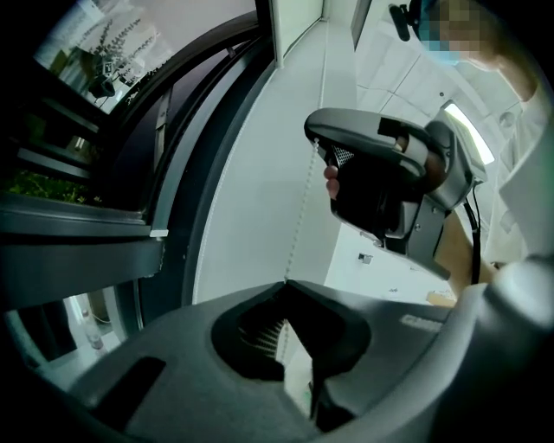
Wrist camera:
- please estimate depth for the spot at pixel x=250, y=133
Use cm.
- 23.4 centimeters
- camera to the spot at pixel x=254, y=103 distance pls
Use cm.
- 23.3 centimeters
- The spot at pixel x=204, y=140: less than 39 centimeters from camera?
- Yes
